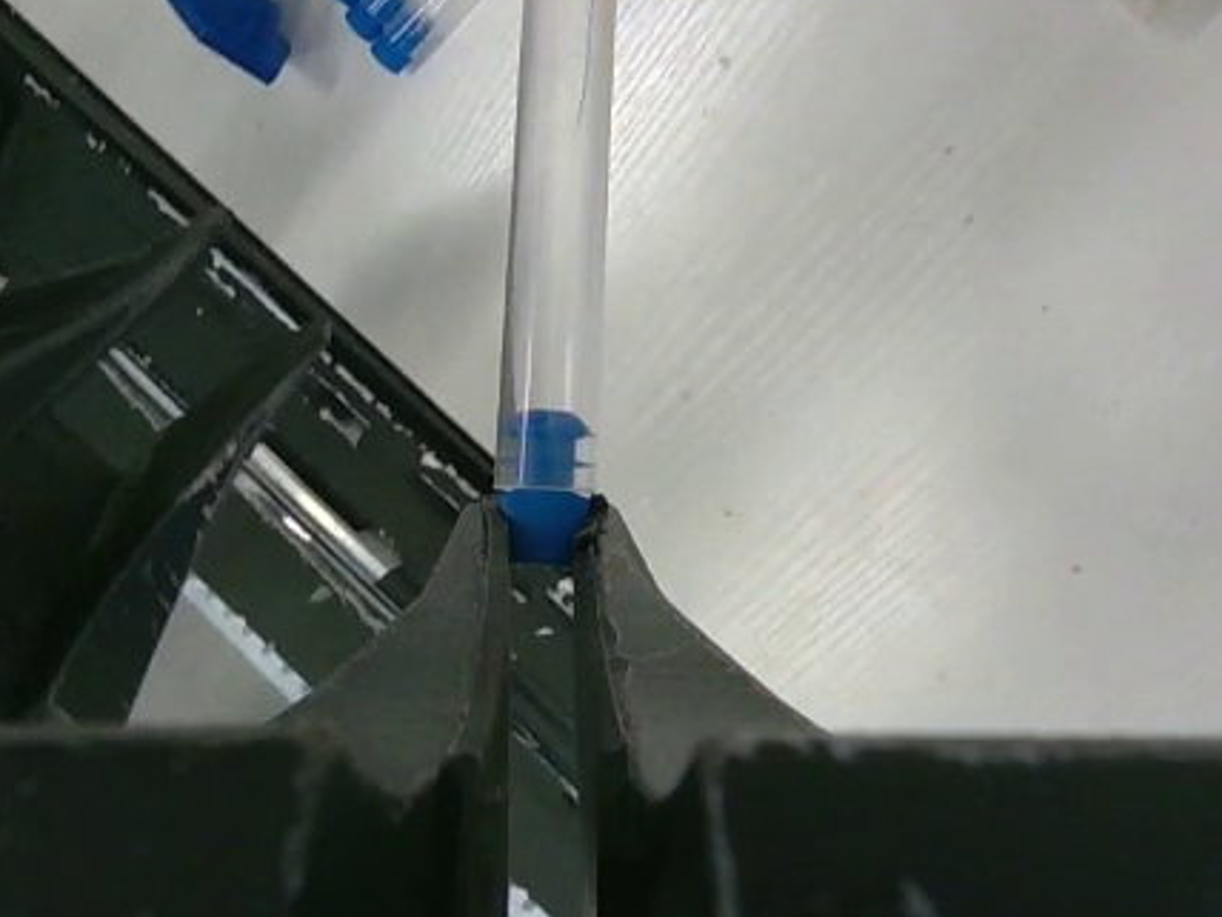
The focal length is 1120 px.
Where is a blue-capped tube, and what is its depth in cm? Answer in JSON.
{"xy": [546, 398], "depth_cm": 13.5}
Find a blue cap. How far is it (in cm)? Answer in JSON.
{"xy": [235, 18], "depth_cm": 34.5}
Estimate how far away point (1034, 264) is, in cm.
31.5
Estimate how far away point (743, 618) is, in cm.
37.1
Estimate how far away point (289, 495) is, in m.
0.42
